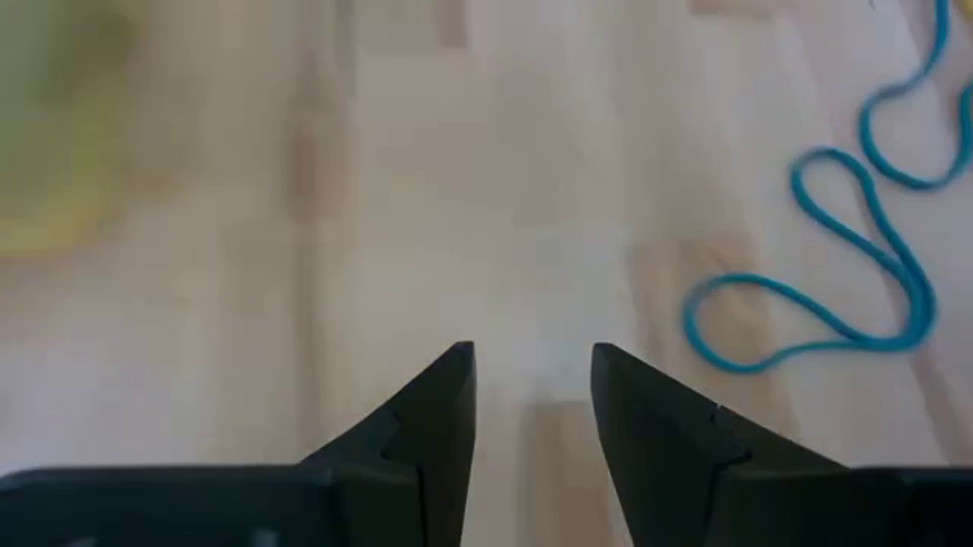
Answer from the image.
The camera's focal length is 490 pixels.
[request] From the tips of the fingers, how far forward along the approach axis is the shallow yellow plastic bin at [66, 37]?
[reply] 94 mm
[request] distance left right from fingers to the shallow yellow plastic bin at [66, 37]?
[reply] Left 161 mm
[request] Check the wrist cam and decide if the hand goes up or down to aim at the shallow yellow plastic bin at [66, 37].
[reply] Up
